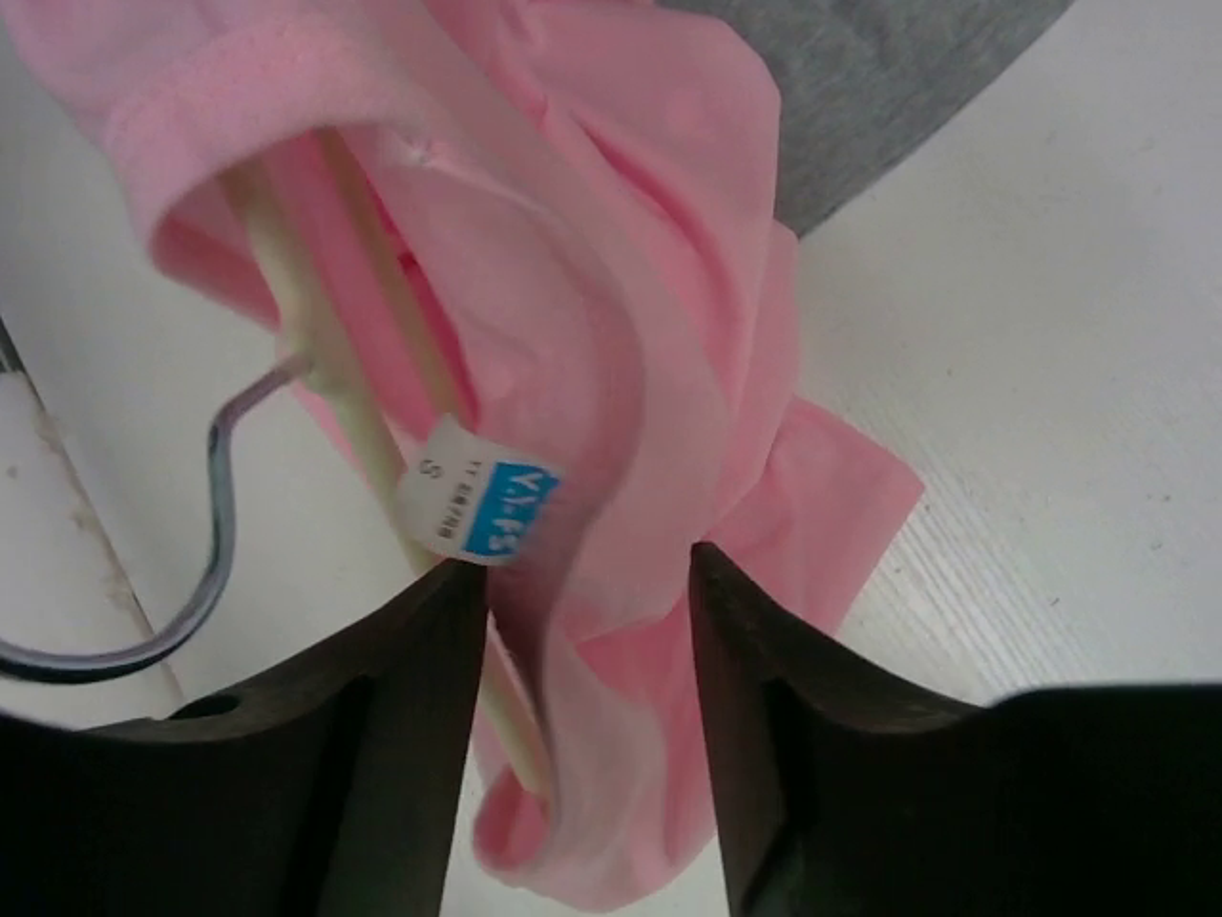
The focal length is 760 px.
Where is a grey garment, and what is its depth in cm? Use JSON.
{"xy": [871, 75], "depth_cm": 32.6}
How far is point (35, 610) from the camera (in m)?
0.365
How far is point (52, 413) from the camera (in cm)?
37.7
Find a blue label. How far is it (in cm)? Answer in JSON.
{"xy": [520, 488], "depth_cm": 13.8}
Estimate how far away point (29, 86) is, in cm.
39.7
